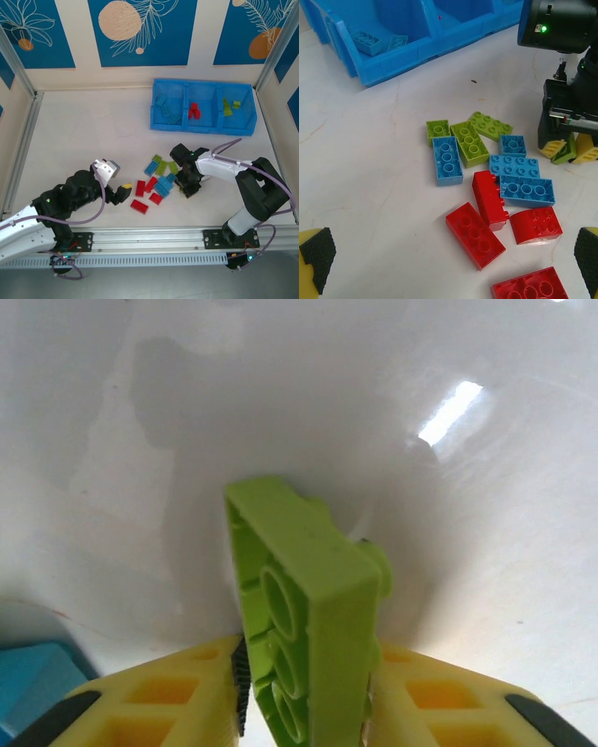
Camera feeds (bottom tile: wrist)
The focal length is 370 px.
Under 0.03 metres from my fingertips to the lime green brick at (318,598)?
no
